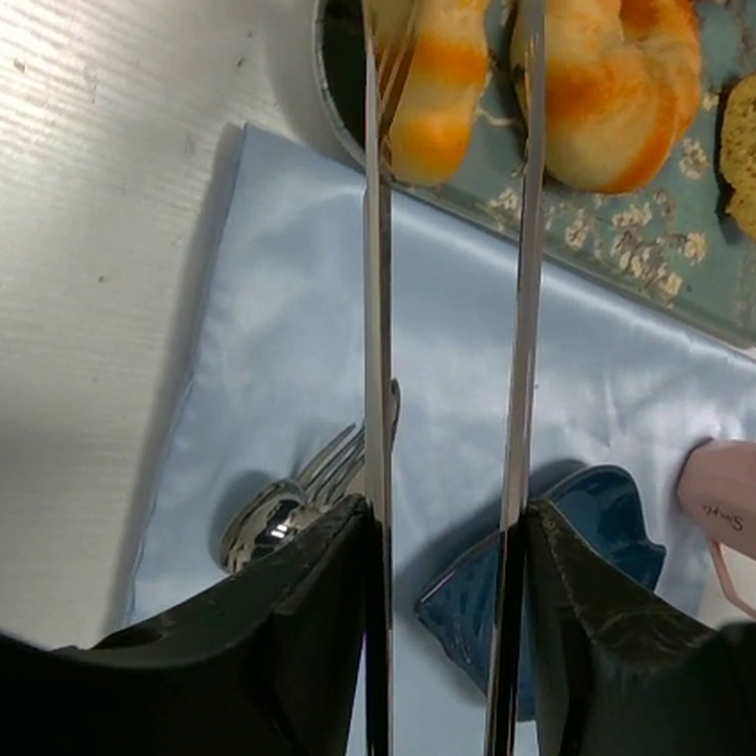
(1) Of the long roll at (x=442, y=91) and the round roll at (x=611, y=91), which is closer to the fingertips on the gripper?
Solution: the long roll
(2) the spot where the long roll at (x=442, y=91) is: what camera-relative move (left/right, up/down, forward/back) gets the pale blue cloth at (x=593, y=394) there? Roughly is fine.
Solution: 8 cm to the left, 9 cm up, 18 cm back
